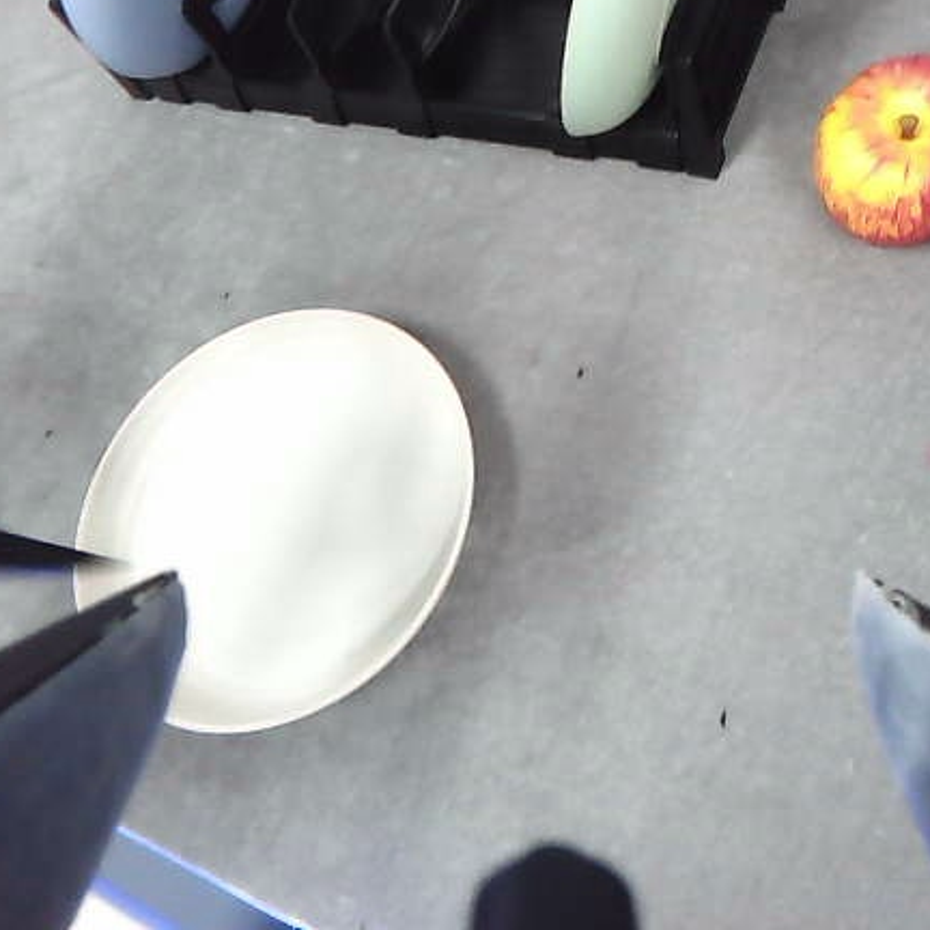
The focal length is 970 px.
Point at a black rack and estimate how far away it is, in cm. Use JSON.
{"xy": [435, 41], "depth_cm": 52.5}
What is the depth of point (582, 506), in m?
0.421
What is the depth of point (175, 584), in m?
0.126
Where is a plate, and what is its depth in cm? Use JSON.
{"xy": [293, 468], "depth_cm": 47.3}
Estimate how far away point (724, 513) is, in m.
0.401
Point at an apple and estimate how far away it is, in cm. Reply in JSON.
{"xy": [909, 138], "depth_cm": 37.8}
